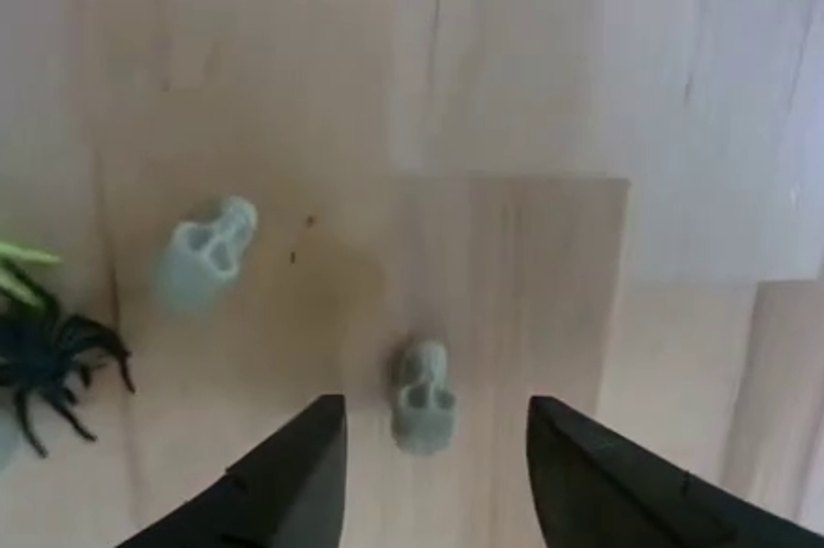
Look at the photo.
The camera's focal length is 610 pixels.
> Give the horizontal direction the black spider near (19, 360) has to move in to be centred in the image.
(A) left
(B) right
(B)
> Looking at the photo, should the gripper move up or down to decrease its distance from the black spider near (19, 360)?
(A) down
(B) up
(B)
